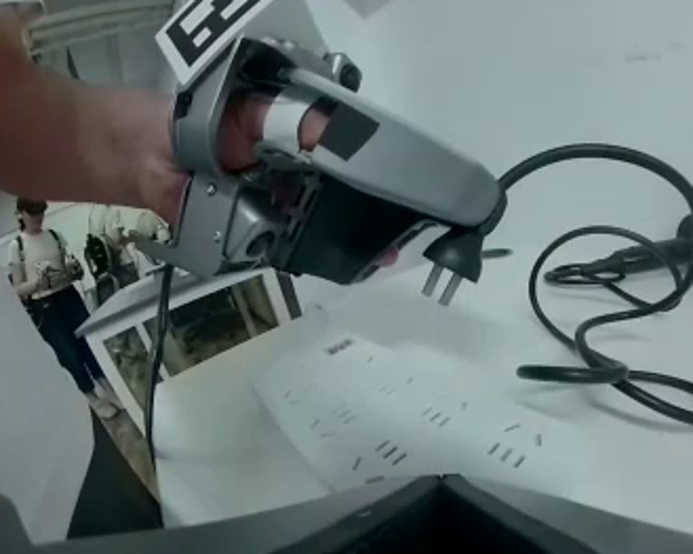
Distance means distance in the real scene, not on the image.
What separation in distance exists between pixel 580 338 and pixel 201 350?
3.212 metres

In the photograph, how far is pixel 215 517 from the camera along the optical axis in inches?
6.57

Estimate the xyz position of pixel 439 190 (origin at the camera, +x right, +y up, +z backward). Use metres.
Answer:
(0.035, 0.035, -0.121)

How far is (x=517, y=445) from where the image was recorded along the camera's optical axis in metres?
0.123

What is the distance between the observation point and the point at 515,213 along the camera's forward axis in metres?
0.551

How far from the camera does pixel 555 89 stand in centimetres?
41.9

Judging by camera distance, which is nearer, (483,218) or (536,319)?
(483,218)

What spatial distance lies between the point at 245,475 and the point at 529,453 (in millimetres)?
179

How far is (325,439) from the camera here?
166 mm

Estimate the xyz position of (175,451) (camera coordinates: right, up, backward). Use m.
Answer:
(-0.149, -0.136, -0.242)

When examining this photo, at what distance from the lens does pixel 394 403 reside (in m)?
0.179

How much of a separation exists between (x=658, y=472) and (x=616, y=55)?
1.793 feet

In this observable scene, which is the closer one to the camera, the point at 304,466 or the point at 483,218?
the point at 483,218

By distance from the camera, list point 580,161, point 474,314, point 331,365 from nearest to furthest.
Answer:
1. point 331,365
2. point 474,314
3. point 580,161

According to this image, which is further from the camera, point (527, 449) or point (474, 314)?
point (474, 314)

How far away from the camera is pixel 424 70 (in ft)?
2.134

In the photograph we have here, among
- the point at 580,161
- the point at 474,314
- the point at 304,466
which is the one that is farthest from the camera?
the point at 580,161

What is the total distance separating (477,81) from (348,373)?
608mm

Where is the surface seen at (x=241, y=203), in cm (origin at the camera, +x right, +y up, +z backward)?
(-5.1, 3.5, -15.9)

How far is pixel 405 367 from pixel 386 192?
135 millimetres

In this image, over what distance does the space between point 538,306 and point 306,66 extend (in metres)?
0.240

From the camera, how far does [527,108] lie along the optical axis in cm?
47.2

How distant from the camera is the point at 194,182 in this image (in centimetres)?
15.9
